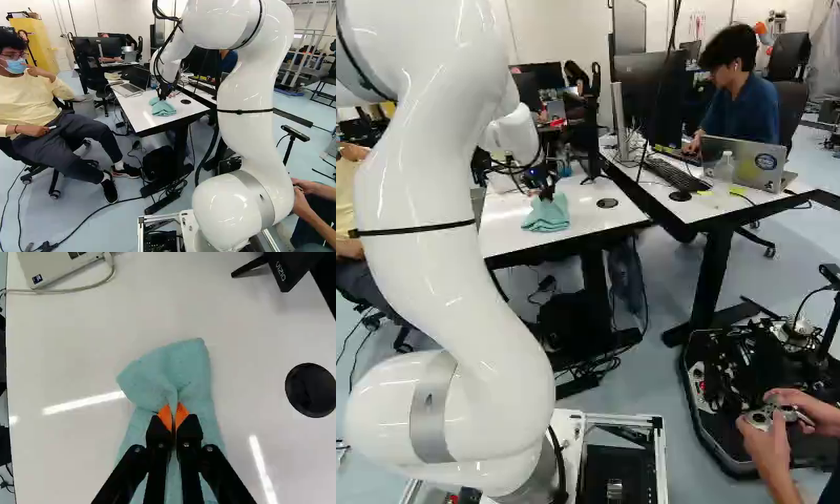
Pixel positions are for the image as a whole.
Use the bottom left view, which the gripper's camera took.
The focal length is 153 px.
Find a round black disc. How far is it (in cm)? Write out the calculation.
Location: (312, 391)
Edge pixels: (312, 363), (312, 417)
Apparent span = 417 - 363 = 54 px
Physical span ≈ 9.0 cm
Depth = focal length * physical span / apparent span = 153 * 9.0 / 54 = 25.5 cm
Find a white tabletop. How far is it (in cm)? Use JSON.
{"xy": [59, 352], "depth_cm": 26.5}
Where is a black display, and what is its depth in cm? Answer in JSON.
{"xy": [294, 253], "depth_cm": 20.0}
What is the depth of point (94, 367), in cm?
26.1
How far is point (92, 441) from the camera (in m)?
0.238
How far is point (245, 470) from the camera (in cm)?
22.8
